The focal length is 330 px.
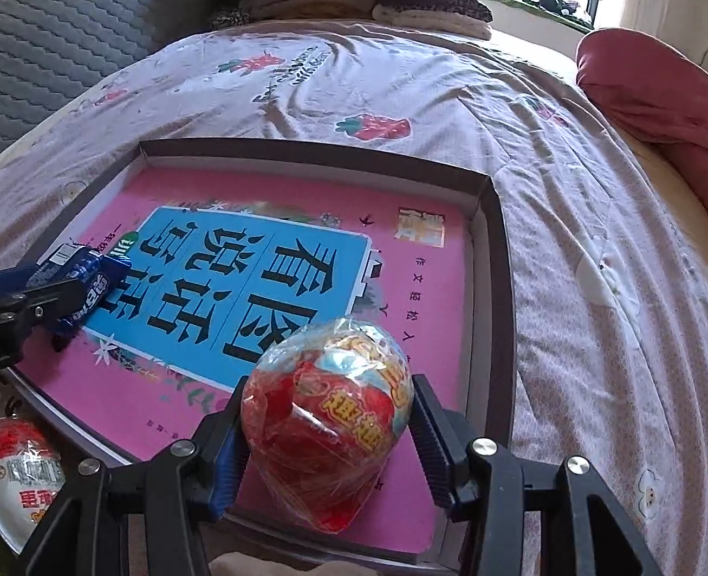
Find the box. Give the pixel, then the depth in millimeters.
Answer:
(500, 255), 164 millimeters

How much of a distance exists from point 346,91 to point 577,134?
31.1cm

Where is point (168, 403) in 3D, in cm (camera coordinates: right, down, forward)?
(-8.6, 5.3, 13.0)

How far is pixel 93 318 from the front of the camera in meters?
0.156

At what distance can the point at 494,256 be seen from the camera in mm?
172

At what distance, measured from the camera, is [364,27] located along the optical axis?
0.577 m

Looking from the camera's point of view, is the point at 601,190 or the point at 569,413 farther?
the point at 601,190

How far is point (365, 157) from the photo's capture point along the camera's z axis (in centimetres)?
22.3

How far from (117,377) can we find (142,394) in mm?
20

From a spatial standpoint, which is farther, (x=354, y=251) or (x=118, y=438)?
(x=354, y=251)

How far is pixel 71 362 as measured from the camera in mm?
136

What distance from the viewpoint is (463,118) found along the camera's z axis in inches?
12.72

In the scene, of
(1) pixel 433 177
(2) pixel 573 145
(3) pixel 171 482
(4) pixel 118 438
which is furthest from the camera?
(2) pixel 573 145

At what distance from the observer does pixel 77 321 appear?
145mm

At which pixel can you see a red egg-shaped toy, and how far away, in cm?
(327, 422), 8.0 cm

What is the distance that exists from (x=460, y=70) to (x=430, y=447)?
1.750 ft

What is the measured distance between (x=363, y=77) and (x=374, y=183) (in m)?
0.260

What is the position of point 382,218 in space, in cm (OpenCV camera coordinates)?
(1.8, -4.5, 21.3)

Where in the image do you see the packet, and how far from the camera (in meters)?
(78, 271), 0.142 meters

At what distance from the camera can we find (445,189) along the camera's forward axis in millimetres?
219

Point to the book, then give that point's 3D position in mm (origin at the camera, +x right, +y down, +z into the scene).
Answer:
(424, 309), at (36, 11, 169)
